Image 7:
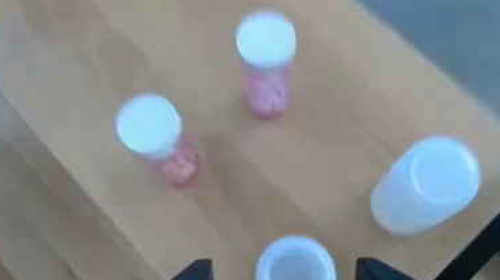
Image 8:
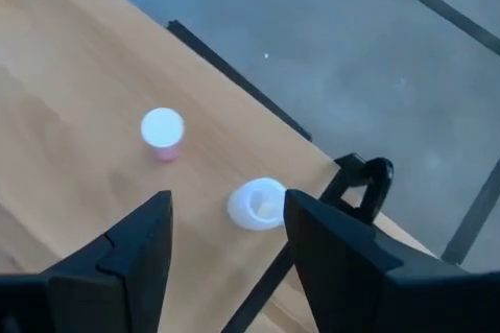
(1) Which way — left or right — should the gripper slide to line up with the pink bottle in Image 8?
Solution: Left
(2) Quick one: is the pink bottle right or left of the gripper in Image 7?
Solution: Left
